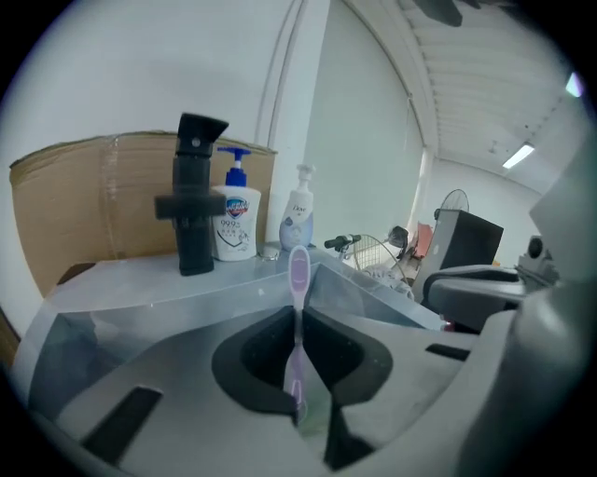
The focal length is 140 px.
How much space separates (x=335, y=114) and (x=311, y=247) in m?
0.80

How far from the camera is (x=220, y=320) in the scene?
169 millimetres

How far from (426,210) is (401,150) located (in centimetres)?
231.4

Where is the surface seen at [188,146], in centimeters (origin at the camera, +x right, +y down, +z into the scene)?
(-11.7, -10.0, 11.3)

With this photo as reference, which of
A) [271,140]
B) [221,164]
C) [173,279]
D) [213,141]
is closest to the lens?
[213,141]

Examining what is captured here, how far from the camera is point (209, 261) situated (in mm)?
179

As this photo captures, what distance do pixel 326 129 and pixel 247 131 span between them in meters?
0.59

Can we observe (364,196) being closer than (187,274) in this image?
No

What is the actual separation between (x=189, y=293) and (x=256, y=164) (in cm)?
24.9

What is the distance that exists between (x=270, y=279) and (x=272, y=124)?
322 millimetres

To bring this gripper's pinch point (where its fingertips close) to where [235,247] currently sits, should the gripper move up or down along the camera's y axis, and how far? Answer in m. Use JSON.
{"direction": "up", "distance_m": 0.041}

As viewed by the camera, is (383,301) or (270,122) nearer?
(383,301)

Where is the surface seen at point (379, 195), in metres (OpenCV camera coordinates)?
(0.825, -0.450, 1.282)

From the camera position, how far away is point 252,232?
0.714 ft

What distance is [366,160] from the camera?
961 mm

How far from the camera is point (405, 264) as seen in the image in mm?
2377

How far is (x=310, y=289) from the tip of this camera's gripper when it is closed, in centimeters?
17.8

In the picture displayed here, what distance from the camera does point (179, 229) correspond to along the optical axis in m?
0.14

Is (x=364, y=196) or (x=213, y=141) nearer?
(x=213, y=141)

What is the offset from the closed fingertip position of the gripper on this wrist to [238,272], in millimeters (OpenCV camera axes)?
(-95, -5, 85)

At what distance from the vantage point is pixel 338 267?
0.841 ft

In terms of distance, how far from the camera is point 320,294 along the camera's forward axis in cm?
27.1

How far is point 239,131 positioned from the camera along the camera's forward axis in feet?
0.78

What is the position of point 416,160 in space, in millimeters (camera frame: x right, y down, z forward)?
(2202, -1466, 1957)

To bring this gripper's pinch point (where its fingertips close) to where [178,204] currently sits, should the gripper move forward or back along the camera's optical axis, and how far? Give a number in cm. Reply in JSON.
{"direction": "back", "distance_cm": 5.0}

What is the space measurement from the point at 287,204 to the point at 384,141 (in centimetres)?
143.5

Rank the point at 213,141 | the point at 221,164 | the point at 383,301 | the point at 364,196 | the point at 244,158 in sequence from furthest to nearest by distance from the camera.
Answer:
the point at 364,196 → the point at 244,158 → the point at 221,164 → the point at 383,301 → the point at 213,141
